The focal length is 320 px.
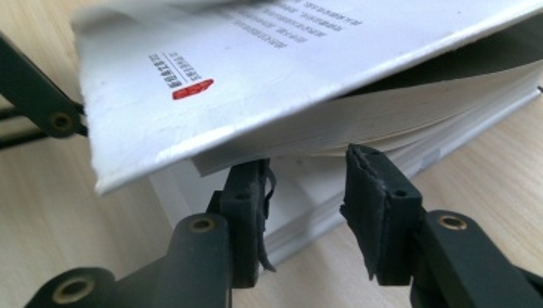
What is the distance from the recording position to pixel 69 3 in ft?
0.735

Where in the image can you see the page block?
[380, 142]

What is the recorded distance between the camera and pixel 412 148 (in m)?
0.160

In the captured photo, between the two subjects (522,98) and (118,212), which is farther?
(522,98)

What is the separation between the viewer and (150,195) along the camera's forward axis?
0.153 metres

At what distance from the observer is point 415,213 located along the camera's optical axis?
2.78 inches

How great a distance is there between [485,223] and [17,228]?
21.2cm

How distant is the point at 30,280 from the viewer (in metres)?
0.132

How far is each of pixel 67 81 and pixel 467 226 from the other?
20.7 cm

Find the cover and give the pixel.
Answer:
(275,72)

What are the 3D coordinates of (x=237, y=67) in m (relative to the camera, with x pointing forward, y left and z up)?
(0.091, 0.010, 0.024)

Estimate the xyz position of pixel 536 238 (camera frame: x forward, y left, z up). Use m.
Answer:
(0.145, -0.122, -0.039)

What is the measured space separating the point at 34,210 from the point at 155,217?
55 millimetres

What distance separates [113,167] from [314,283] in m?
0.099

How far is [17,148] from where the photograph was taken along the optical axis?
0.164 metres

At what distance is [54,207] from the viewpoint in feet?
0.488

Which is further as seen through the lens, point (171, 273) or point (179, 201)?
point (179, 201)

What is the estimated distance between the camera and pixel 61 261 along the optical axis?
13.7 centimetres

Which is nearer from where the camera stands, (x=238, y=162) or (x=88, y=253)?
(x=238, y=162)
